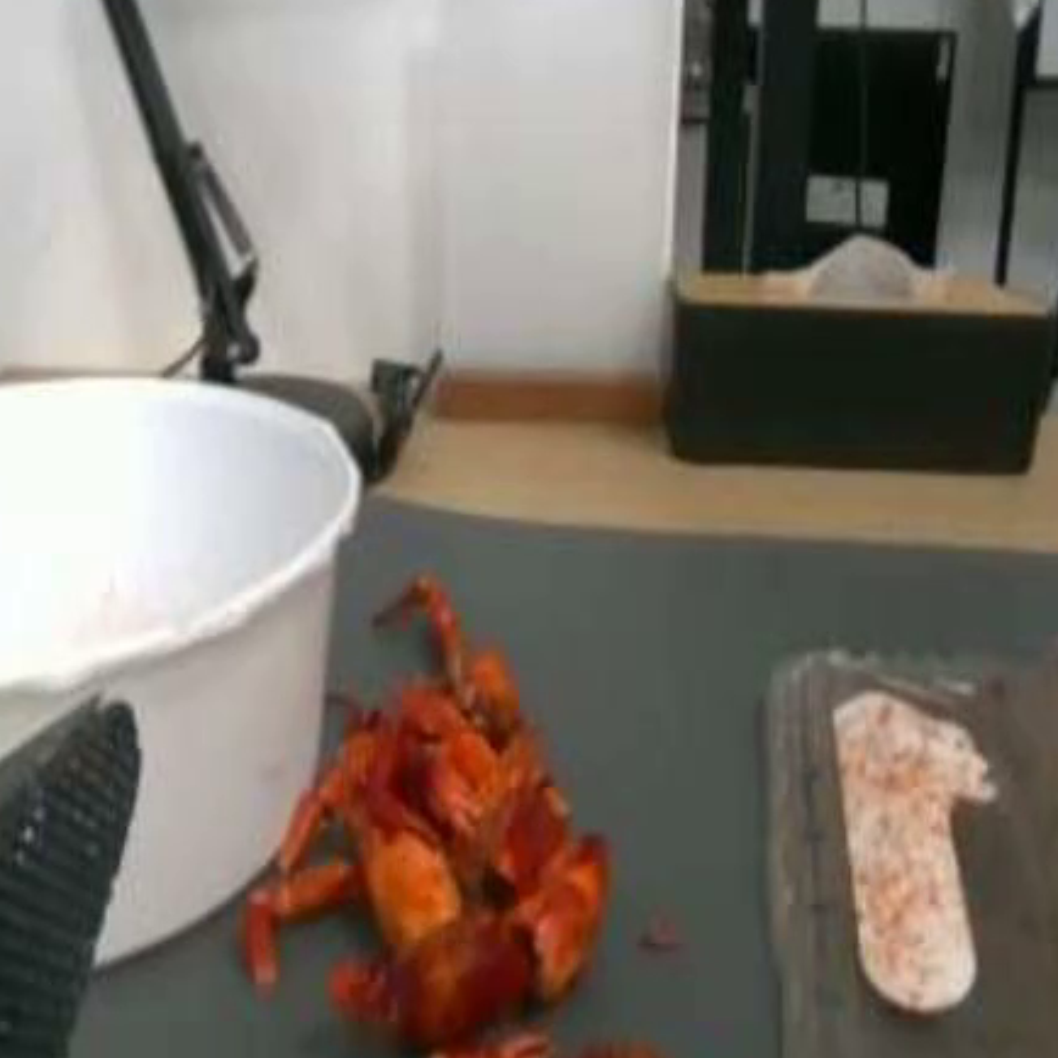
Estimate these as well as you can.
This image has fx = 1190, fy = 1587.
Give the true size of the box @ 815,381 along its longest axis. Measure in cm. 23.0 cm
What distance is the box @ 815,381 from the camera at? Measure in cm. 72.6 cm
